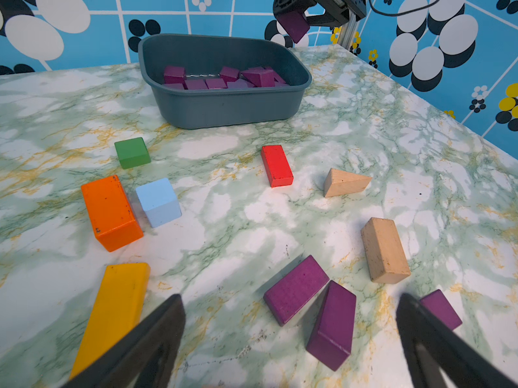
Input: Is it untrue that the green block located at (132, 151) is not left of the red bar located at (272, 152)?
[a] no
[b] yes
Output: b
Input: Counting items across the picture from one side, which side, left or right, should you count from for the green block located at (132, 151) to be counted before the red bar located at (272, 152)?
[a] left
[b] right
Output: a
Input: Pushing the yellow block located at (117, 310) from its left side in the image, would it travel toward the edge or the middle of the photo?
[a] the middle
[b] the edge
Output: a
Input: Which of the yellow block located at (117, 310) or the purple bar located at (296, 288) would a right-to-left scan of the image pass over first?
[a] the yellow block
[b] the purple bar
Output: b
